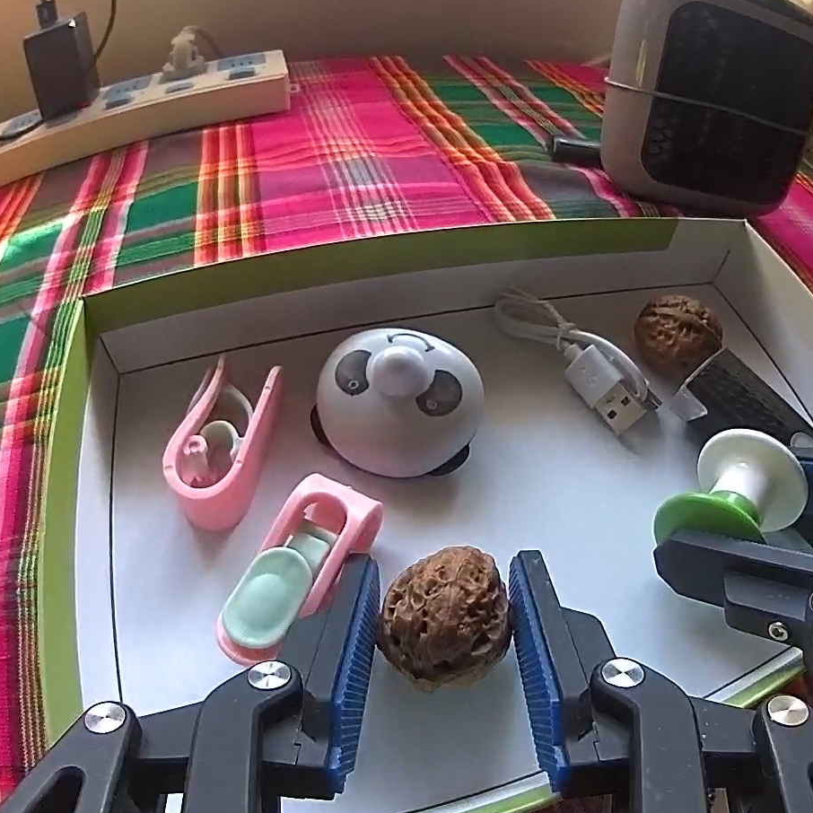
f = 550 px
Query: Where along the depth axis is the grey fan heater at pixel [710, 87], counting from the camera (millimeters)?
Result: Close to 200 millimeters.
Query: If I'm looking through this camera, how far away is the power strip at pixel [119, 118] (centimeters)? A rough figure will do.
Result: The camera is 26 centimeters from the power strip at pixel [119, 118].
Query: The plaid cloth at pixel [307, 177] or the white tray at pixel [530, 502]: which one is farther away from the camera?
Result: I think the plaid cloth.
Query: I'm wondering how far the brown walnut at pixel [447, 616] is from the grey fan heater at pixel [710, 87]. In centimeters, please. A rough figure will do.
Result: It's about 25 centimeters.
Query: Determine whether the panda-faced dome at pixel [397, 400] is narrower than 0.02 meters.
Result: No.
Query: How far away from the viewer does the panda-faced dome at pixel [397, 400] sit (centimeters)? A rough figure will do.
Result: 14 centimeters.
